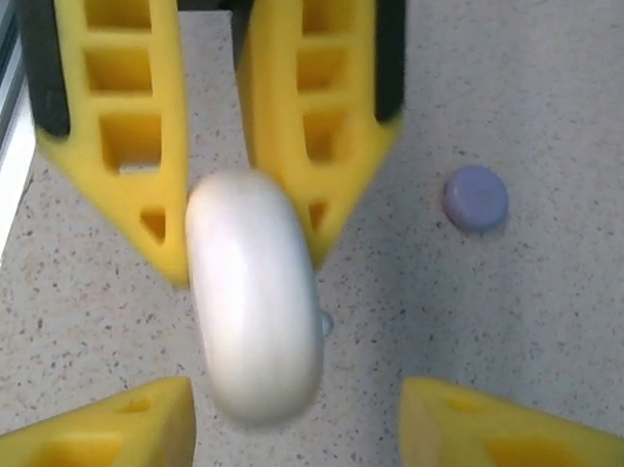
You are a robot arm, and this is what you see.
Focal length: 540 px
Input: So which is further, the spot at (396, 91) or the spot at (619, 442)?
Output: spot at (396, 91)
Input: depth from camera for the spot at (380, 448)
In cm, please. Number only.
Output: 34.6
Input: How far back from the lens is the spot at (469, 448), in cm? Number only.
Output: 6.8
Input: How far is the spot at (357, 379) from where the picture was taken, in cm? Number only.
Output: 35.2
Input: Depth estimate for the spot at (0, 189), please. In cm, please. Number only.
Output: 31.4
